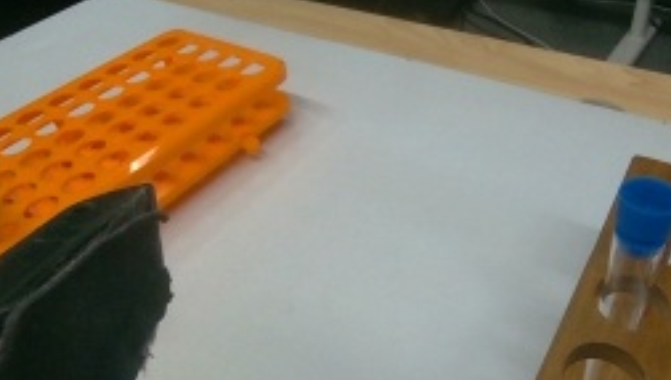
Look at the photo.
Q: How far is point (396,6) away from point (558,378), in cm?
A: 162.2 centimetres
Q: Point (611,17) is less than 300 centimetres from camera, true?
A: yep
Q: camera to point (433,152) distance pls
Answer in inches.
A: 14.8 inches
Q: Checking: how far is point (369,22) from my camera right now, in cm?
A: 57.9 centimetres
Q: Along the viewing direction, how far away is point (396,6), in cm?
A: 166.4 centimetres
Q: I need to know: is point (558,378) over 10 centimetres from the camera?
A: yep
